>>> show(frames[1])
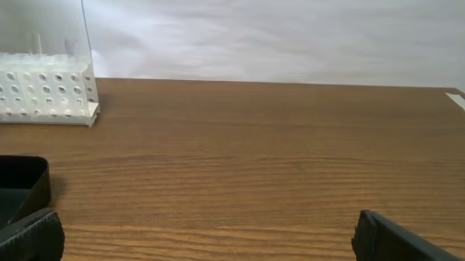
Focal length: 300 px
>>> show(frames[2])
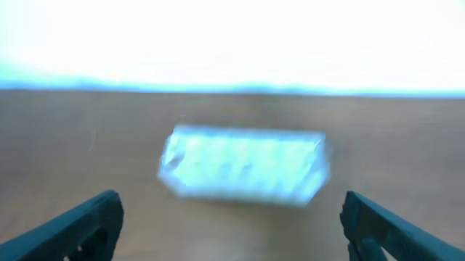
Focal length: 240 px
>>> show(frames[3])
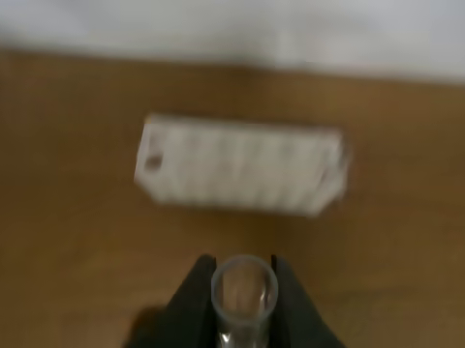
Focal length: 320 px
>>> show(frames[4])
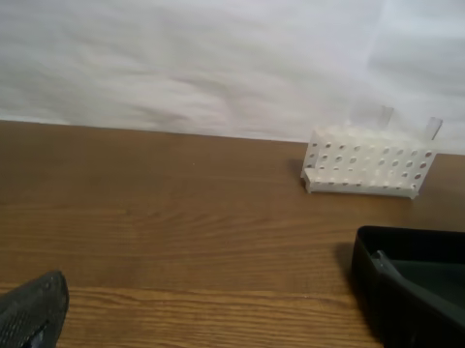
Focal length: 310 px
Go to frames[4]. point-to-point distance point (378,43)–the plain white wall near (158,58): 393 mm
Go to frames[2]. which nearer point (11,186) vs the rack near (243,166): the rack near (243,166)
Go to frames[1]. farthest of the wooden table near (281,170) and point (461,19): point (461,19)
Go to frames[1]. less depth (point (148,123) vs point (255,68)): point (148,123)
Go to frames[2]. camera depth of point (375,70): 364 mm
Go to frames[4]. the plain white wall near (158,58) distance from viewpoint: 554 mm
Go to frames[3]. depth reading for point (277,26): 356 mm
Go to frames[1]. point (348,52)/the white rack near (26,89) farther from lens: point (348,52)
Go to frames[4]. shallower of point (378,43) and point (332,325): point (332,325)
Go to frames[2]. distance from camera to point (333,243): 290 mm
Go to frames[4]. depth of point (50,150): 511 mm
